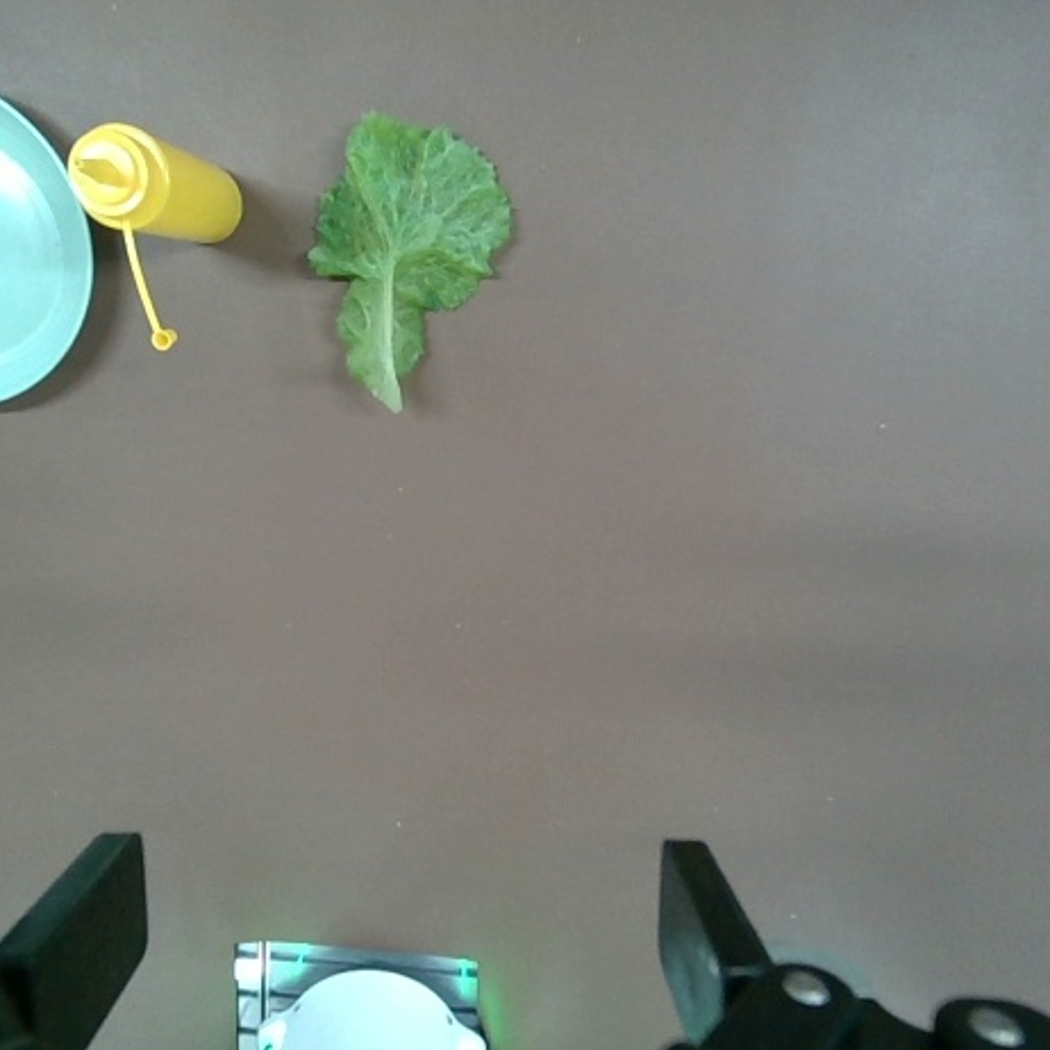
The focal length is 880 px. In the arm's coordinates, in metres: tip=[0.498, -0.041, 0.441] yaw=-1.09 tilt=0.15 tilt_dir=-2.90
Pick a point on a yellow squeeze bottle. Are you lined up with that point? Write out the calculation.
Yellow squeeze bottle: at (137, 182)
Where the gripper would land: (469, 459)
Error right in the image ~ -0.150 m
Error up in the image ~ 0.158 m
Image right, in the arm's axes = (cos(yaw), sin(yaw)) = (cos(-1.09), sin(-1.09)) = (0.462, -0.887)
Image up, in the arm's axes = (-sin(yaw), cos(yaw)) = (0.887, 0.462)
Move = error right * image right + error up * image up = -0.150 * (0.462, -0.887) + 0.158 * (0.887, 0.462) = (0.071, 0.206) m
New position = tip + move = (0.498, -0.041) + (0.071, 0.206) = (0.569, 0.165) m
Distance to move = sqrt(0.071**2 + 0.206**2) = 0.218 m
Lined up (within 0.02 m)? 0.218 >= 0.02, so no
